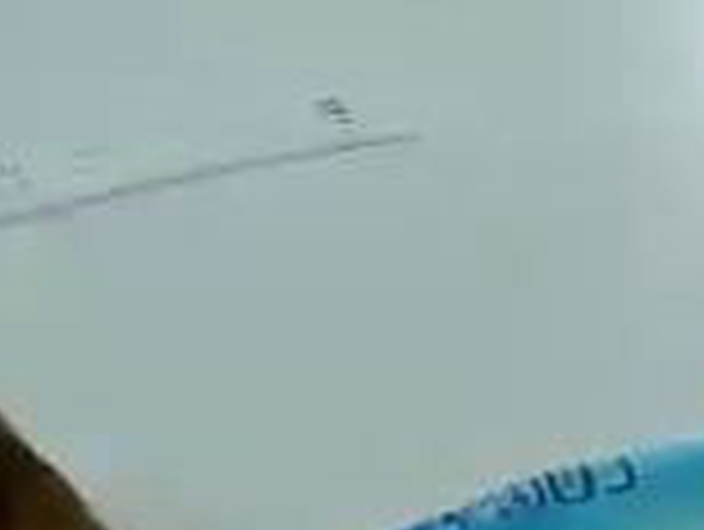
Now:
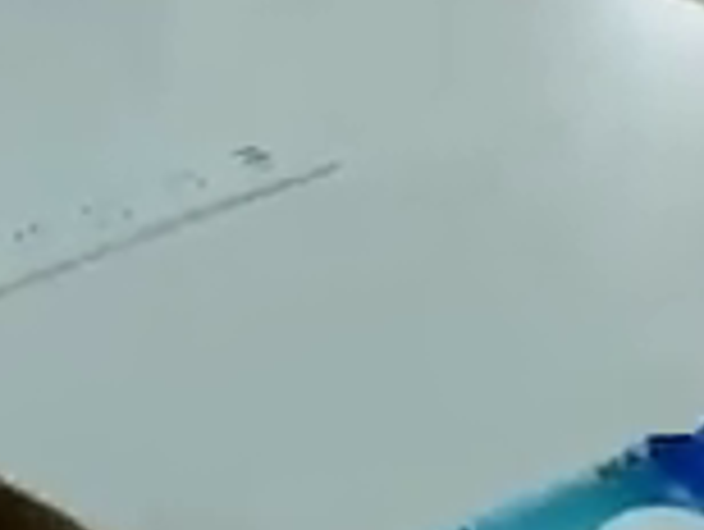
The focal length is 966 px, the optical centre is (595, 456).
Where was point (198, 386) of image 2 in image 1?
[238, 345]
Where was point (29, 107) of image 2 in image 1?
[111, 21]
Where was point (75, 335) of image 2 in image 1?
[118, 269]
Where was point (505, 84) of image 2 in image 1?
[600, 77]
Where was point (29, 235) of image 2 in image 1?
[88, 155]
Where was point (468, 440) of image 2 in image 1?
[509, 449]
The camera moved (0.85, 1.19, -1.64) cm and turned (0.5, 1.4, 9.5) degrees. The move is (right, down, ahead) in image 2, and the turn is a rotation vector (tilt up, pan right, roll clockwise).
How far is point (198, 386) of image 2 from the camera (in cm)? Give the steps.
In image 1: (238, 345)
Lens distortion: too large to triangulate
Estimated depth: about 34.5 cm
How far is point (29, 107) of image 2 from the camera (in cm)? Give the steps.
In image 1: (111, 21)
Lens distortion: too large to triangulate
Estimated depth: about 48.3 cm
